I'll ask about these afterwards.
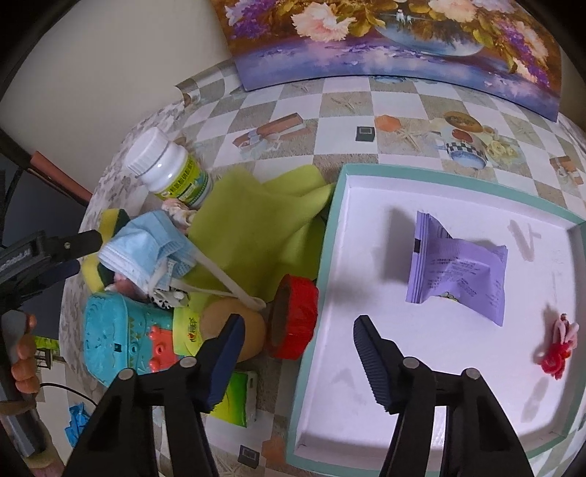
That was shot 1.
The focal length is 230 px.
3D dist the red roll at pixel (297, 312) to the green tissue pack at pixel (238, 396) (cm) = 9
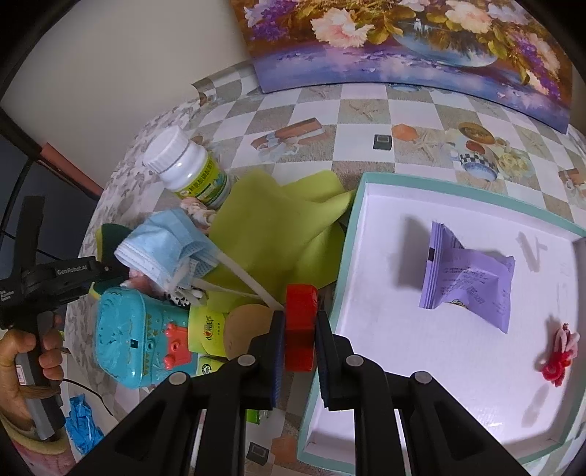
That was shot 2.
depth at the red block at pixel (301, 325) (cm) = 11
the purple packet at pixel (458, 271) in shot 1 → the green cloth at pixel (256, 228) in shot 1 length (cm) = 14
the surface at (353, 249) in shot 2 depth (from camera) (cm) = 18
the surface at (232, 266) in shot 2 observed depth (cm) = 15
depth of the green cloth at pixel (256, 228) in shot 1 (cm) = 16
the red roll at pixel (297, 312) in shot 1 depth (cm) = 13
